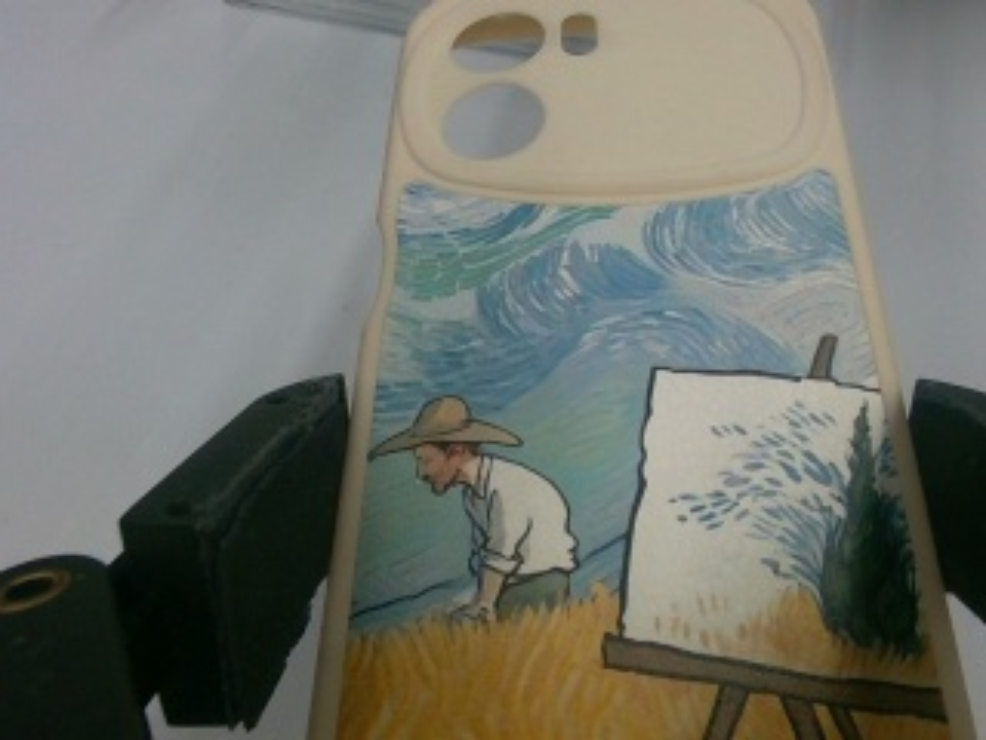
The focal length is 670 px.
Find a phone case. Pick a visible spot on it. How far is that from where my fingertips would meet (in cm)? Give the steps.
Where the fingertips would meet: pixel (623, 414), depth ≈ 11.4 cm
Phone case: pixel (633, 565), depth ≈ 7.7 cm
Forward = object depth - fingertip depth = 7.7 - 11.4 = -3.7 cm
Right of the fingertips ≈ -0.2 cm
Down from the fingertips ≈ 1.5 cm
Straight-line distance = √(forward² + right² + down²) = √((-3.7)² + (-0.2)² + 1.5²) = 4.0 cm
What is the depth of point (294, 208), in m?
0.247
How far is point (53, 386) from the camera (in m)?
0.208
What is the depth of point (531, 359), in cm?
8.7
